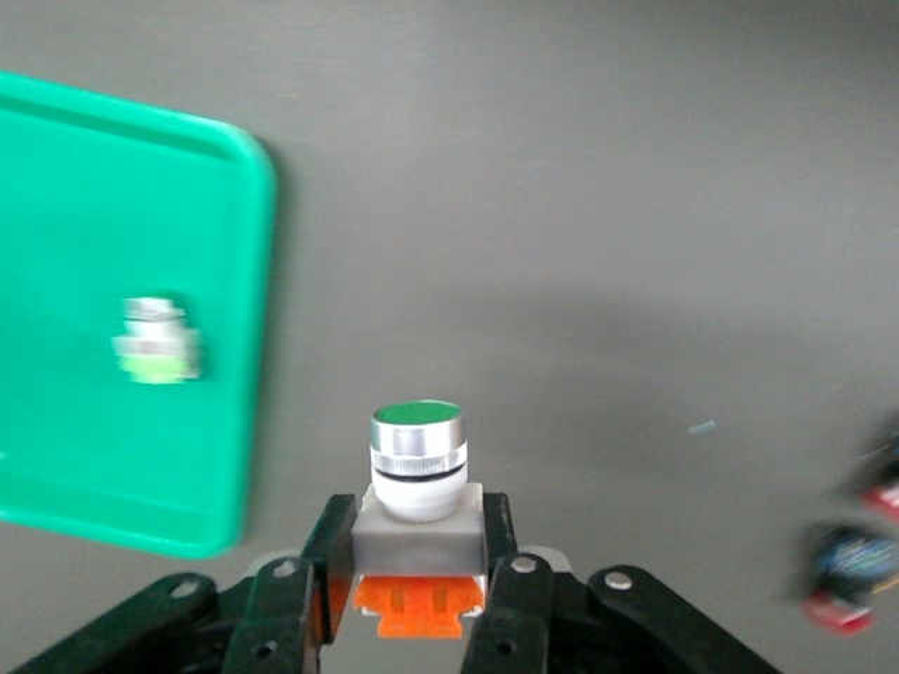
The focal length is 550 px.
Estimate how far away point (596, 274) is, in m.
0.38
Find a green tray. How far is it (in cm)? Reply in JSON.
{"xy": [132, 200], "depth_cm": 37.7}
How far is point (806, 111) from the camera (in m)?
0.34
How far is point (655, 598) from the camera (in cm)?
10.4
